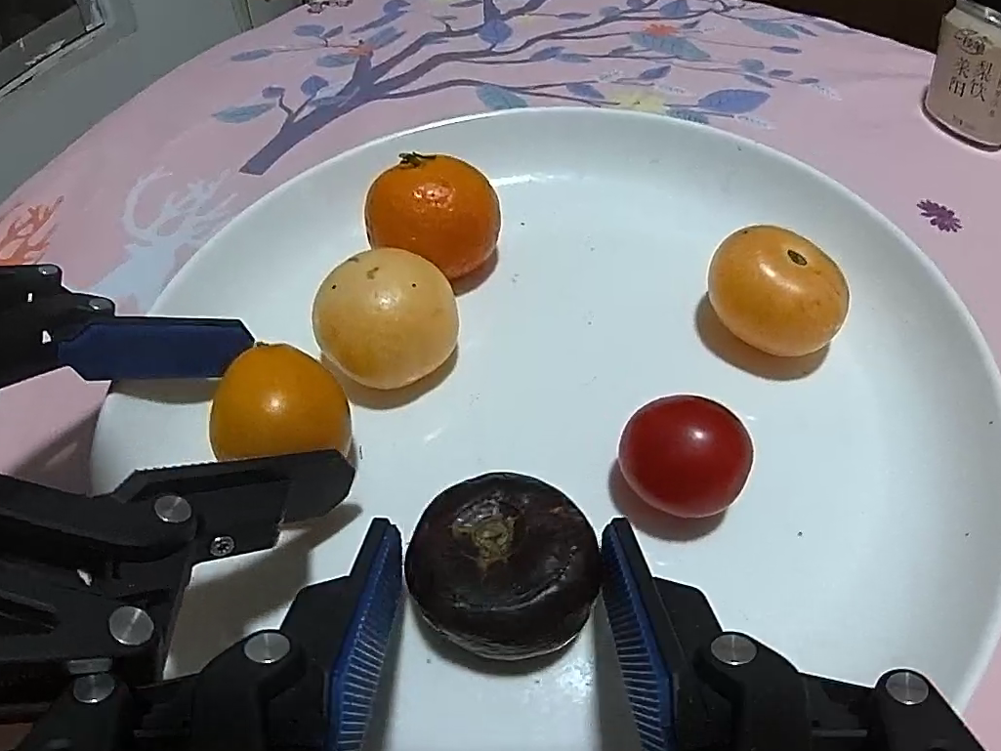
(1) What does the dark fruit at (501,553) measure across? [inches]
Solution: 1.5
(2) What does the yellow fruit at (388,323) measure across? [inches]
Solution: 1.6
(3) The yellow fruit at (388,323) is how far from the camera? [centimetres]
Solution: 15.9
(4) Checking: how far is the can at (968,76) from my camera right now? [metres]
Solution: 0.258
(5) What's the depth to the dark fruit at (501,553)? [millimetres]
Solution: 115
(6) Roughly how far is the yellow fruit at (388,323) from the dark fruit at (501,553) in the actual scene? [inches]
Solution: 2.9
